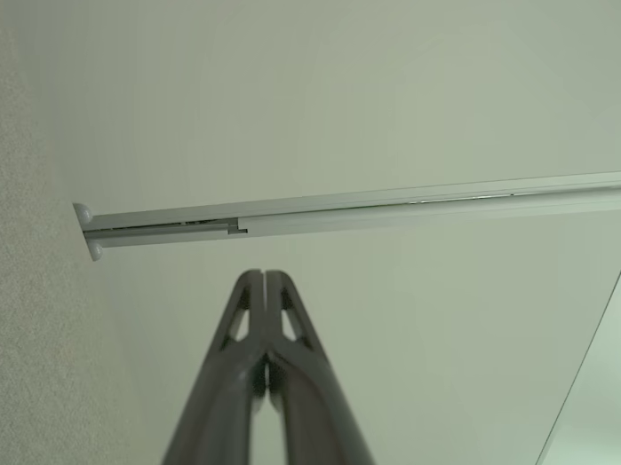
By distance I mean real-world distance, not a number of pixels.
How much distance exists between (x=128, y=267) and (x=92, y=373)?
43.0 cm

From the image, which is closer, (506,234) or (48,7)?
(48,7)

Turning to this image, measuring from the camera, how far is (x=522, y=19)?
65.4 centimetres

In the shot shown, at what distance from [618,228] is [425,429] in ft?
2.058

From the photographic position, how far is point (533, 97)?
2.345 ft

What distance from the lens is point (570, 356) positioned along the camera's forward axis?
1.041 m

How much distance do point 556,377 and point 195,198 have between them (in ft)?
3.115

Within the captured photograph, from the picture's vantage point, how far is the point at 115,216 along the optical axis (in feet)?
2.305

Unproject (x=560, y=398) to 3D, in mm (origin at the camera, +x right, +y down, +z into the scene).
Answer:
(628, 421, 1119)

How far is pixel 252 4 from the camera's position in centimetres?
58.7

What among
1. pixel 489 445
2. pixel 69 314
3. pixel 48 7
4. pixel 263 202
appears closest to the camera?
pixel 69 314

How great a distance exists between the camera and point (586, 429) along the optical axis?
1224mm

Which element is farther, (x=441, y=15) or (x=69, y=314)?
(x=441, y=15)

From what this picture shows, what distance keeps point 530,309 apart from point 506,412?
0.338m

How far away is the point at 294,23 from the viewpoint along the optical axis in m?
0.606

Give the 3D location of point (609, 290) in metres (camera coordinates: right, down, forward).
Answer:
(0.626, 0.123, 0.951)

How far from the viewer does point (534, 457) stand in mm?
1243

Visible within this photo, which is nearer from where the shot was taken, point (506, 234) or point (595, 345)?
point (506, 234)

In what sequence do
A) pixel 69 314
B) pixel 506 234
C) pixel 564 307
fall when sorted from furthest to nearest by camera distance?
pixel 564 307 > pixel 506 234 > pixel 69 314

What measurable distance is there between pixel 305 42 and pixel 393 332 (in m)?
0.587

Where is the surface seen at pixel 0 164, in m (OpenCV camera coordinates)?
(-0.190, -0.042, 0.251)

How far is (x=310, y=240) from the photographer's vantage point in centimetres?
77.7

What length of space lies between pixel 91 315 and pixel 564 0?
74.3 centimetres
